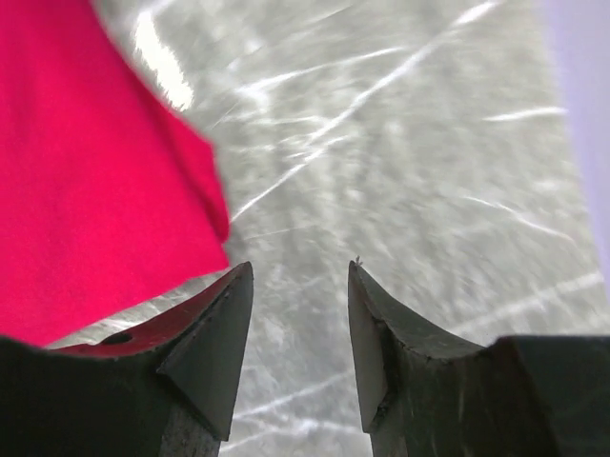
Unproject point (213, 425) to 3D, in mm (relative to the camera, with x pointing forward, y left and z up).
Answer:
(91, 24, -49)

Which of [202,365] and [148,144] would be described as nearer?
[202,365]

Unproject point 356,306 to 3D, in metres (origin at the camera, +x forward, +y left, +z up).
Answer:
(0.114, -0.014, -0.024)

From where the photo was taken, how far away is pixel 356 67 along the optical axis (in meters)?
0.219

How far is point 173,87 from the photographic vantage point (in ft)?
0.637

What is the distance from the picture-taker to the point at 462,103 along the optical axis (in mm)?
243

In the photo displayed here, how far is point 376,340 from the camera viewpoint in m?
0.080

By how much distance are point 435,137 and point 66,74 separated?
0.207 m

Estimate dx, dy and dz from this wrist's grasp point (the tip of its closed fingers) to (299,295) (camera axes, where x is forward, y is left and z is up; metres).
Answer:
(0.089, 0.003, -0.025)

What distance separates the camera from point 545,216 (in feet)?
0.926

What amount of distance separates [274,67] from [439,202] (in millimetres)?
137

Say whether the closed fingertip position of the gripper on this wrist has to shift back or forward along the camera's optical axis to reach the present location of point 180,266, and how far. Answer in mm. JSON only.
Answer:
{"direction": "forward", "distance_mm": 62}

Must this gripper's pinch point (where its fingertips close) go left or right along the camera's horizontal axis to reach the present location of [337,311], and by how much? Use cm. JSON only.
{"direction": "right", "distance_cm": 2.2}

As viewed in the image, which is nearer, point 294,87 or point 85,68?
point 85,68

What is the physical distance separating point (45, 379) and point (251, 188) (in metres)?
0.180

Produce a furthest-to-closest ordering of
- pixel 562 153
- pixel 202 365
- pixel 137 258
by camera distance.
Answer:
pixel 562 153 → pixel 137 258 → pixel 202 365

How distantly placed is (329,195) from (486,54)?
5.46 inches

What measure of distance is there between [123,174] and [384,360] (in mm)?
170

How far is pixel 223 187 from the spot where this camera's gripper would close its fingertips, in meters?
0.087

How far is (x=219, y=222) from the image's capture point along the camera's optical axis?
21.4 cm

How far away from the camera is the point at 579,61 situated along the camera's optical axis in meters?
0.249

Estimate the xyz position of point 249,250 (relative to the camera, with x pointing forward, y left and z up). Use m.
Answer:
(0.223, 0.038, -0.014)

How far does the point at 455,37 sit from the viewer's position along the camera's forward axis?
232 mm

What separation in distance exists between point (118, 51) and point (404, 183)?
0.177 m

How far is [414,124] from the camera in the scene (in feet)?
0.776

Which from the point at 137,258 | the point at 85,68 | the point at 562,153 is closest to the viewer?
the point at 85,68

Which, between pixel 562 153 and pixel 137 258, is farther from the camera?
pixel 562 153
